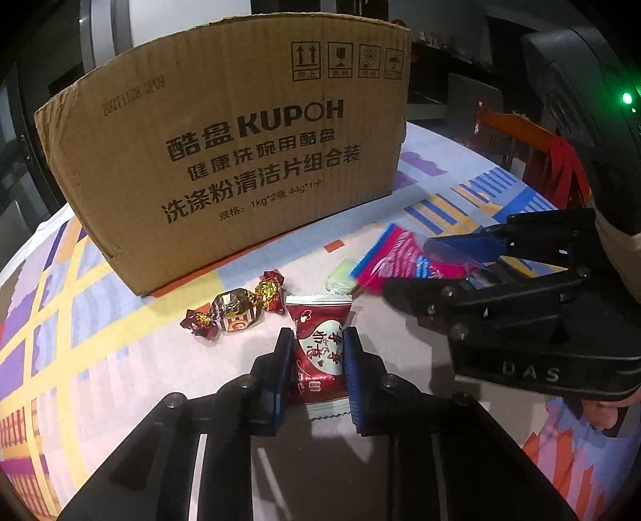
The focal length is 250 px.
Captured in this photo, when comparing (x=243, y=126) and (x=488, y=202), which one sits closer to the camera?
(x=243, y=126)

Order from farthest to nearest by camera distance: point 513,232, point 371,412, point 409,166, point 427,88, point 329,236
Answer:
point 427,88, point 409,166, point 329,236, point 513,232, point 371,412

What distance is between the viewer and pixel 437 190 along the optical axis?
220 mm

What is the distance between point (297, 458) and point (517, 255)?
16.4 centimetres

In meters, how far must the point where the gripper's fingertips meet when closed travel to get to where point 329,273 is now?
0.044

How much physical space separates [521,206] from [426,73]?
299.8 cm

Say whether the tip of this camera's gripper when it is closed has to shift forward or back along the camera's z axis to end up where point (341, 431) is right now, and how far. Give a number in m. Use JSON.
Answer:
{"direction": "back", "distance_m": 0.034}

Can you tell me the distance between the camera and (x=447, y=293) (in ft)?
0.297

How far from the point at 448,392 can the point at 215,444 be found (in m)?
0.110

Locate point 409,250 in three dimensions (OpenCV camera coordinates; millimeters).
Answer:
(49, -12, 126)

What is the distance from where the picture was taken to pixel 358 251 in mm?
169

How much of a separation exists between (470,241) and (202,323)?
167mm

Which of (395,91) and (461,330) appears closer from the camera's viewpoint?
(461,330)

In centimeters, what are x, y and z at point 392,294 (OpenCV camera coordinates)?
(3.8, 1.1, 12.1)

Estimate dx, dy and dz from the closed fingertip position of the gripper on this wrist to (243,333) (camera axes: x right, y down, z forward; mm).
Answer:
(-41, -1, 1)

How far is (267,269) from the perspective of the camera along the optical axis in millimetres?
161

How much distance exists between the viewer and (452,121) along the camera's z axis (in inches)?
43.45

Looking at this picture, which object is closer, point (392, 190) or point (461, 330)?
point (461, 330)

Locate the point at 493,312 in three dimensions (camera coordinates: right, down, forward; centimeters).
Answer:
(6.4, 1.5, 7.3)

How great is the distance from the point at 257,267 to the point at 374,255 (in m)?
0.078

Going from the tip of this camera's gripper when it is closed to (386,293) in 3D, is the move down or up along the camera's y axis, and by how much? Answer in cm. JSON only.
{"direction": "up", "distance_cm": 2.4}

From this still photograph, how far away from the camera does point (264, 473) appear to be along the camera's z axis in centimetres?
8.3

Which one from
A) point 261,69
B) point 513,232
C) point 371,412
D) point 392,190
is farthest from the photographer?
point 392,190

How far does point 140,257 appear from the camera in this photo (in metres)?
0.124

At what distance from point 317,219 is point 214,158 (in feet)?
0.313

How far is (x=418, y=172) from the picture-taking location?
9.58 inches

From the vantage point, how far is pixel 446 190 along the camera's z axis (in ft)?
0.725
